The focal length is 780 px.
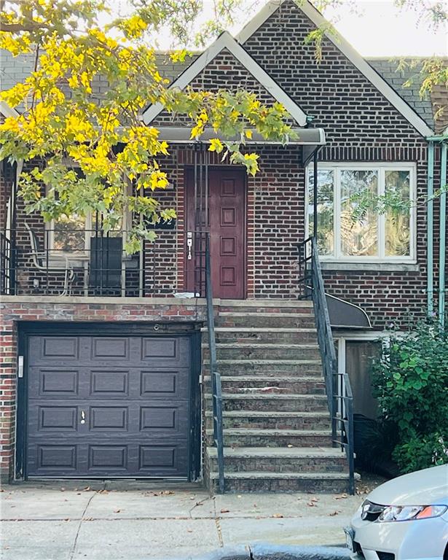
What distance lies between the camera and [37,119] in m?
9.59

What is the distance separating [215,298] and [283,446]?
9.70ft

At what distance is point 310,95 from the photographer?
44.3ft

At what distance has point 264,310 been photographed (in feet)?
38.7

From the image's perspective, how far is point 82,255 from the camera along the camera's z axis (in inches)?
513

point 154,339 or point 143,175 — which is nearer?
point 143,175

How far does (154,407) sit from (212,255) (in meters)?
2.99

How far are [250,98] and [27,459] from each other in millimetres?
6219

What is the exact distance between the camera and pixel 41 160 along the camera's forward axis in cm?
1308

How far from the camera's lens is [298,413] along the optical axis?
10398 mm

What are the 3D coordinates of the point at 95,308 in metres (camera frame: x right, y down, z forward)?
(-1.84, 0.41, 11.23)

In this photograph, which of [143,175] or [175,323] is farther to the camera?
[175,323]

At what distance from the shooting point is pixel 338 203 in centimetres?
1358

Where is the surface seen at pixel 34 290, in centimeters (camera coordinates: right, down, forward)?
(-312, 17, 1291)

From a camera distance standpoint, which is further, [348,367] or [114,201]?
[348,367]

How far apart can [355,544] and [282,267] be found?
7.34 metres

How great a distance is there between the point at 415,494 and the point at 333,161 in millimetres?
8452

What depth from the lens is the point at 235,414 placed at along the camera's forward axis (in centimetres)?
1025

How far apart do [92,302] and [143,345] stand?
1080mm

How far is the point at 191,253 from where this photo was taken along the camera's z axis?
13.2 metres

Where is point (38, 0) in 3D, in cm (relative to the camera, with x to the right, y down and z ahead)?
(-194, -293, 823)
